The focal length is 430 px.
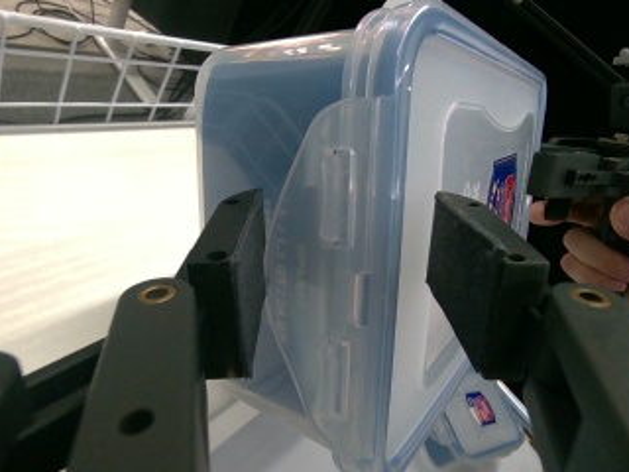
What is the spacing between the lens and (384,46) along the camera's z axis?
0.11m

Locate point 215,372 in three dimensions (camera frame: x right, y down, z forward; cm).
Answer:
(-2.0, 2.8, 8.8)

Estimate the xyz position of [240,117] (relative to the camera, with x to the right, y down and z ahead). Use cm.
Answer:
(-2.6, -4.3, 15.3)

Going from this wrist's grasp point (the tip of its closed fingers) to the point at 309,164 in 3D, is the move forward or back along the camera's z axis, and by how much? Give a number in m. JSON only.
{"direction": "forward", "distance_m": 0.024}

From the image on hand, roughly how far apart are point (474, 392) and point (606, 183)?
1.127 feet

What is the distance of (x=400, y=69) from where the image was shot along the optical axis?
10.5 centimetres

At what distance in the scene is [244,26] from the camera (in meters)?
1.63

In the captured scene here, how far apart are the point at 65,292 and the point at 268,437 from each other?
0.686 feet

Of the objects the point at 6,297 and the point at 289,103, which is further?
the point at 6,297

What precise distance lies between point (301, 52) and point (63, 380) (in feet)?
0.35

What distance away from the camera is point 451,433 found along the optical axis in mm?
445

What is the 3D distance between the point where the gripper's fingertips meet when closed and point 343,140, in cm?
2.4

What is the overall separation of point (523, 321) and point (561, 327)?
0.55 inches

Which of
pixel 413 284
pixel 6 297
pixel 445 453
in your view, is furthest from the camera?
pixel 445 453

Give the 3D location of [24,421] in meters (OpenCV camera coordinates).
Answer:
(-0.043, 0.027, 0.063)

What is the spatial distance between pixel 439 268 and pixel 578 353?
54 mm

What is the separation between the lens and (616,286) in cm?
27.9

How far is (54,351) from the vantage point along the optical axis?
312 millimetres

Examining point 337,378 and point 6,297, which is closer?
point 337,378

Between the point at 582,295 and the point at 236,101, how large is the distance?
0.12 m

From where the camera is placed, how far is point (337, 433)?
0.15 meters

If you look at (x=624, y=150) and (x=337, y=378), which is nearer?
(x=337, y=378)

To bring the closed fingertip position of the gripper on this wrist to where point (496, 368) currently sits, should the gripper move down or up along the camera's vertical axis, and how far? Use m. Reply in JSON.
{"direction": "down", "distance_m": 0.032}

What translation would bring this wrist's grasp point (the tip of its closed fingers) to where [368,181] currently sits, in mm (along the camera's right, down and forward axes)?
(8, -10, 6)

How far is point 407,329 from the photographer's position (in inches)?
6.23

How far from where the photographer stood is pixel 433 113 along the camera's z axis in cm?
14.4

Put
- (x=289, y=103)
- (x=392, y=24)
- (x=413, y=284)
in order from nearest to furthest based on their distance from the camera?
(x=392, y=24) → (x=289, y=103) → (x=413, y=284)
